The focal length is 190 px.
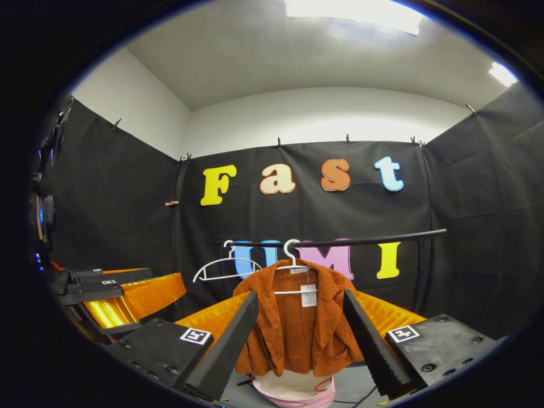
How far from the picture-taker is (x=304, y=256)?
0.998 metres

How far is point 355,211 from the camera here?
3.300 feet

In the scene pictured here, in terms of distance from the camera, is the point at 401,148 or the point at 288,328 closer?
the point at 288,328

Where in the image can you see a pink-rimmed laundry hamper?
(294,391)

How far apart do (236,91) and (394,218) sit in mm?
2411

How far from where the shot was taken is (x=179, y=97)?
1.796 metres

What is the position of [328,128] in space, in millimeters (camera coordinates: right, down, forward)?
(531, -859, 1578)

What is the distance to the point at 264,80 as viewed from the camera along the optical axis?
1.758m

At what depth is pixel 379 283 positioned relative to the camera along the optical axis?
0.835 m

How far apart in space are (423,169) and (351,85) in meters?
1.697

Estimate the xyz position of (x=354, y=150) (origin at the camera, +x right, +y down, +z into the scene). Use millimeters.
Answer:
(569, -438, 1125)

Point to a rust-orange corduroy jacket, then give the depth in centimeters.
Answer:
(301,326), 47.2 centimeters

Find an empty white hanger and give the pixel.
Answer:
[226,267]

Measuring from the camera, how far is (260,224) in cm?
111.1

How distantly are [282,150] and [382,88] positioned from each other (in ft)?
6.703

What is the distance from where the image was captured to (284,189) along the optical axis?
1.142 meters

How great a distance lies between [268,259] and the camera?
1.045 meters

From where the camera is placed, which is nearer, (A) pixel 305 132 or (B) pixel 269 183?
(B) pixel 269 183

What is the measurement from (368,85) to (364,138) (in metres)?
1.449

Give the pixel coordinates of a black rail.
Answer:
[365,241]
